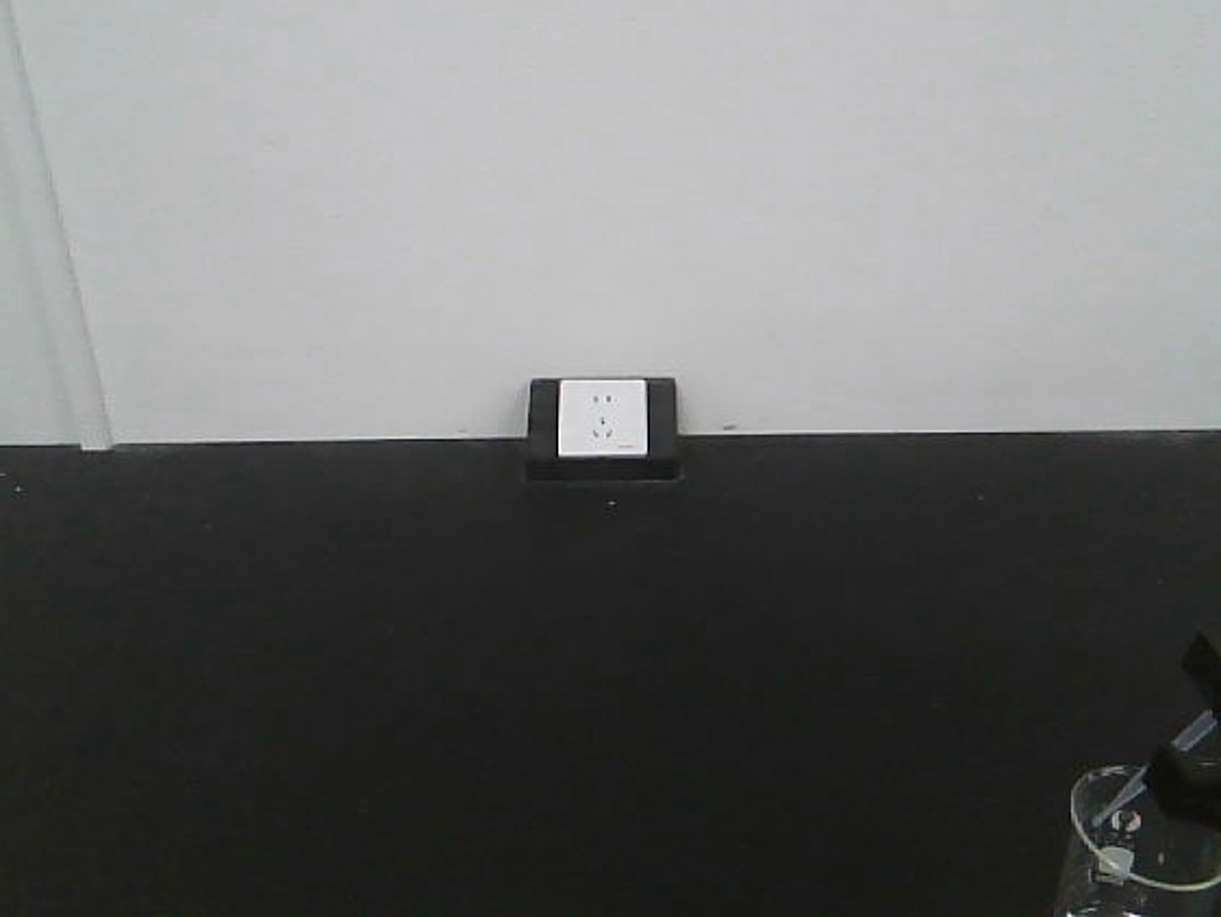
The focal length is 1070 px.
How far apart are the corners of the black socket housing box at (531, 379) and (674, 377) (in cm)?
14.5
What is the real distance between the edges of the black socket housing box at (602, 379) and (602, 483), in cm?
11.1
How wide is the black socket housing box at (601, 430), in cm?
14.7
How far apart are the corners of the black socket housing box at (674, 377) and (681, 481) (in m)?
0.114
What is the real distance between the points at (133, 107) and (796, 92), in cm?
59.5
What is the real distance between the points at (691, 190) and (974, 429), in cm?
38.9
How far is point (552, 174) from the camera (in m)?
0.994
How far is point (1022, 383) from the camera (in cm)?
110.7
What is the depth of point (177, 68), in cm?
94.8
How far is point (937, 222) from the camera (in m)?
1.024
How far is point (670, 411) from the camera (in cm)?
106.0
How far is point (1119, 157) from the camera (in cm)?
101.8
